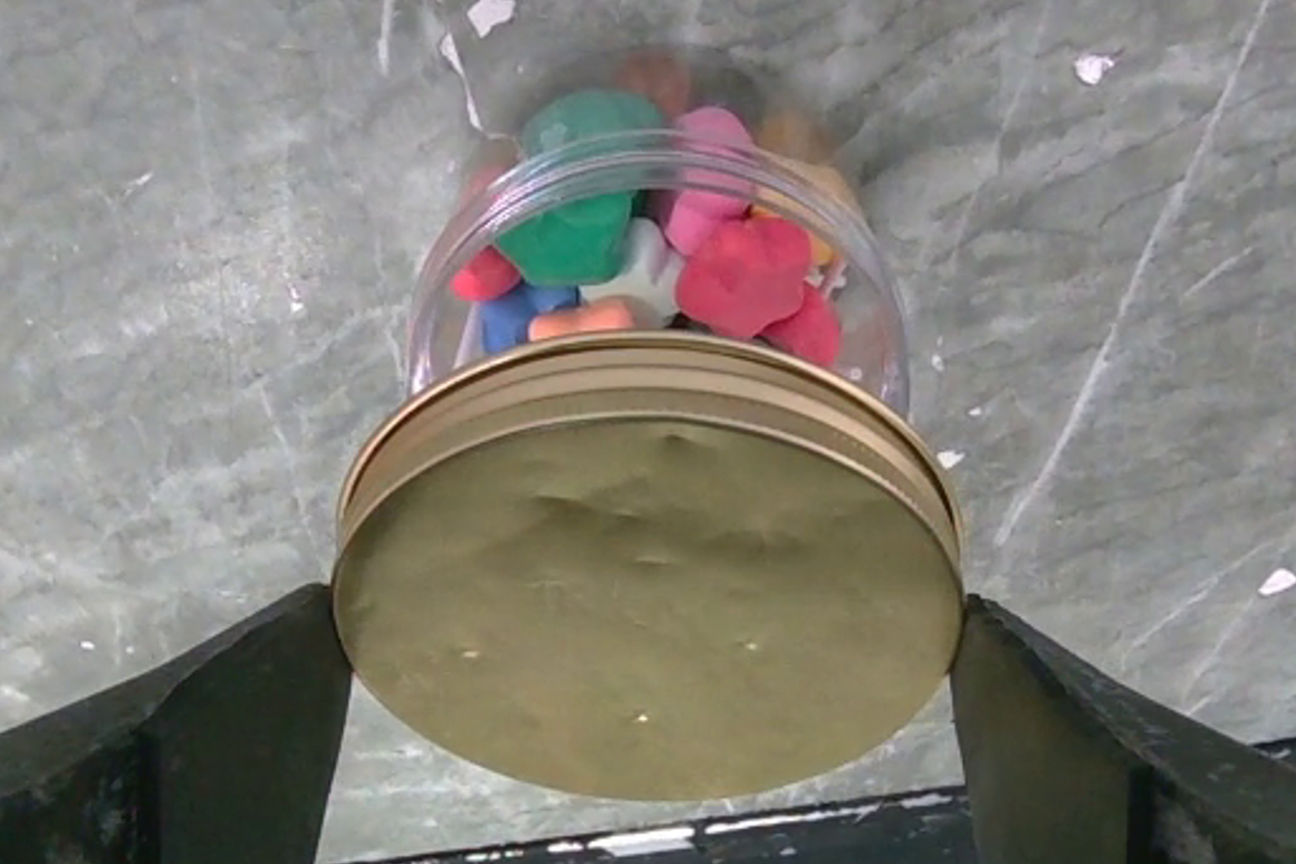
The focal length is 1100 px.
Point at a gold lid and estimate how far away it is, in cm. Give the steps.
Location: (645, 584)
Endpoints: (339, 564), (958, 564)
Size in the image = 958 - 339 = 619 px
Real size ≈ 7.5 cm
Depth = focal length * real size / size in the image = 1100 * 7.5 / 619 = 13.3 cm
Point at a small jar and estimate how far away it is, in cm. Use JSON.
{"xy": [653, 198], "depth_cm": 18.5}
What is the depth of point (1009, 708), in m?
0.122
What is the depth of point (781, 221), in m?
0.181
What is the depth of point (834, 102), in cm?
20.7
